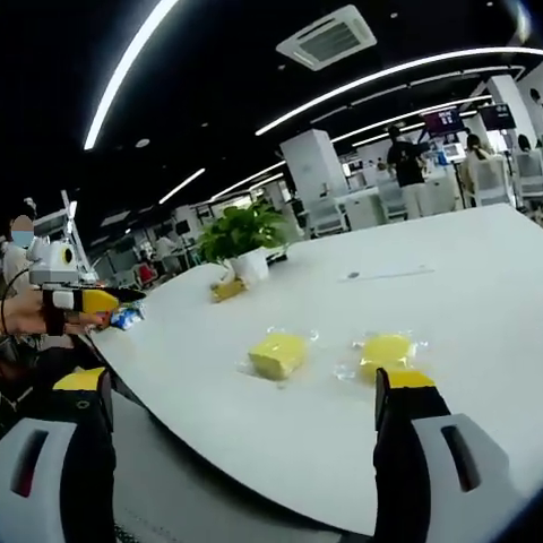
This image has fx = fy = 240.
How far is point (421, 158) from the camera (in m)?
2.074
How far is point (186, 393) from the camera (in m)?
0.425
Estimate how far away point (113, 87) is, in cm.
146.0
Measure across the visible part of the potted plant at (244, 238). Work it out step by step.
Physical size: about 29.0 cm
Edges: (229, 264), (266, 205)
Apparent size = sqrt((266 - 229)^2 + (264 - 205)^2) = 70 px
